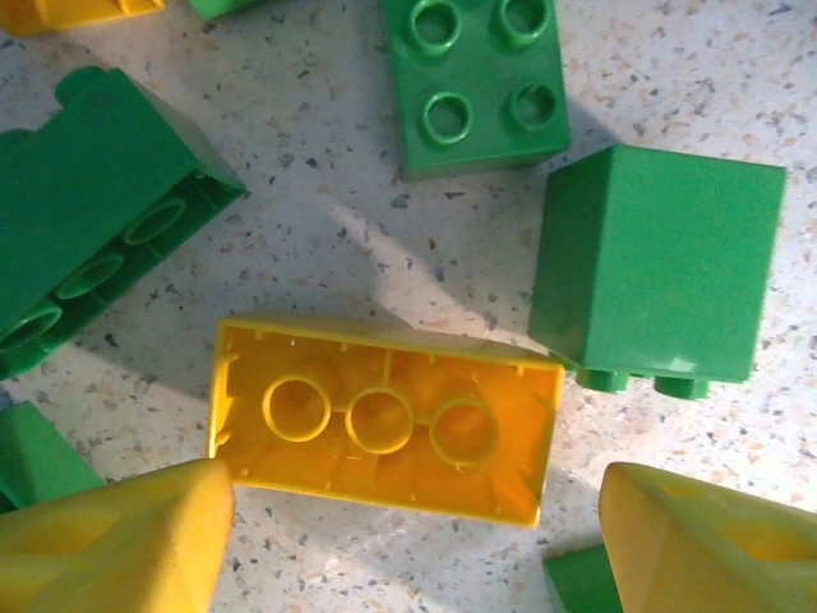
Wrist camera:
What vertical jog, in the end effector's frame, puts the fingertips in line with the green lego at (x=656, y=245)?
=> Up: 0.044 m.
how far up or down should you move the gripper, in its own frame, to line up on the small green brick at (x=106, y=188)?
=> Up: 0.054 m.
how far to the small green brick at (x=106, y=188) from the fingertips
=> 0.073 m.
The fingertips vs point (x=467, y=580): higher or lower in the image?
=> Higher.
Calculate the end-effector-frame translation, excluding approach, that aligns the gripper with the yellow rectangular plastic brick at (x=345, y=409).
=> Left: 0.013 m; up: 0.014 m.
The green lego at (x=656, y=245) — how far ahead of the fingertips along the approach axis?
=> 0.013 m.
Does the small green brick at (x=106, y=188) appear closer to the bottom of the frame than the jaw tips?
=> No.
